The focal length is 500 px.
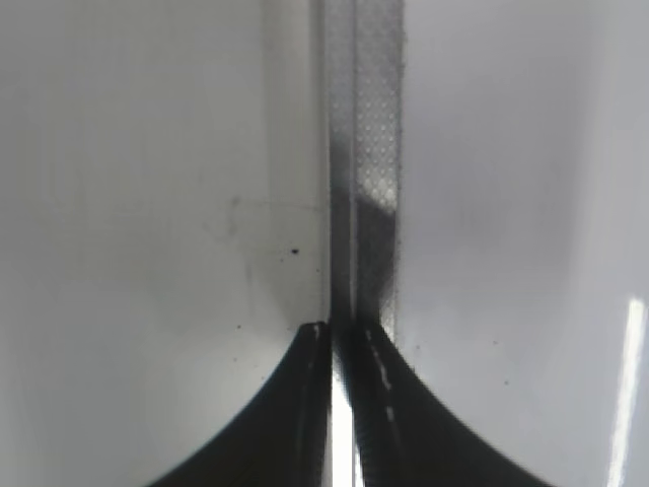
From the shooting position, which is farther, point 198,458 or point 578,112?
point 578,112

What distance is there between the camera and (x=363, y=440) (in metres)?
0.100

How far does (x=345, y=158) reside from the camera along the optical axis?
10.9cm

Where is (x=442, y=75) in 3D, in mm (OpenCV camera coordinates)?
(25, -32, 107)

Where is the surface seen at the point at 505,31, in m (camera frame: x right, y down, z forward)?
(0.038, -0.041, 0.106)

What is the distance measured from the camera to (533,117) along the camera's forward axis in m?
0.110

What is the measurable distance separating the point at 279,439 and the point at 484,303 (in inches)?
2.67

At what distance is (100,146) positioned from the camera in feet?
0.342

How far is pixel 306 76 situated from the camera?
0.343 ft

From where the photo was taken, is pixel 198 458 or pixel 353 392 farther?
pixel 353 392

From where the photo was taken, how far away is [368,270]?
116 mm

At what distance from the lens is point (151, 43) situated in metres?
0.100

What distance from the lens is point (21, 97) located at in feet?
0.332

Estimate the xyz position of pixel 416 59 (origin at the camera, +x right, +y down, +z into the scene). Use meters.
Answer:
(0.019, -0.035, 0.105)

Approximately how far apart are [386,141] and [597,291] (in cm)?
6.4

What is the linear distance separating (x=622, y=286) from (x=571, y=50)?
0.058m

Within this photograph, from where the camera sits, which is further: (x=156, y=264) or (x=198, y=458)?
(x=156, y=264)

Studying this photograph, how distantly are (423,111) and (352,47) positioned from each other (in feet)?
0.067

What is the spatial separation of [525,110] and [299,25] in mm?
52

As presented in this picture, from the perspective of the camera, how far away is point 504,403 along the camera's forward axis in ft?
0.420
